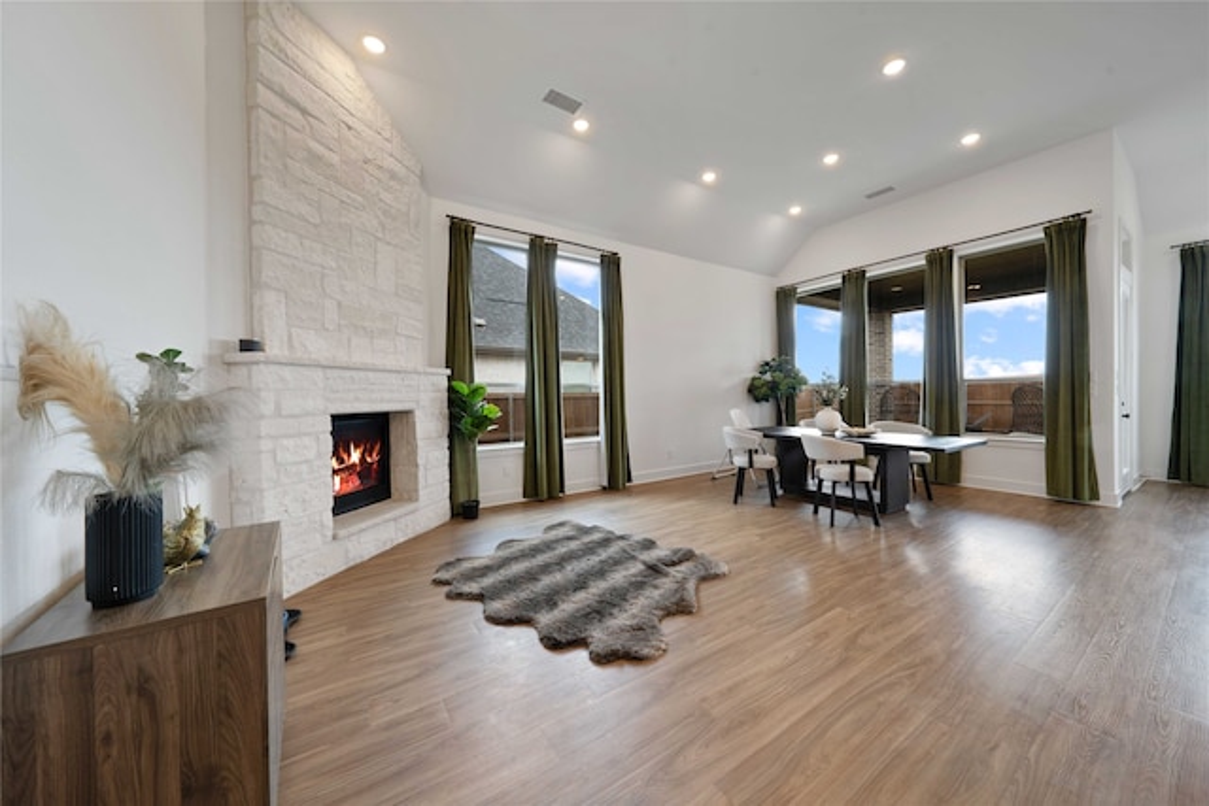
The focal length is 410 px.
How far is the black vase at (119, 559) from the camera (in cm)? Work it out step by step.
Opposite edges: (111, 494), (111, 608)
Actual size: about 28.7 cm
Size in pixels = 608 - 494 = 114 px
Depth = focal length * actual size / size in pixels = 410 * 28.7 / 114 = 103.2 cm
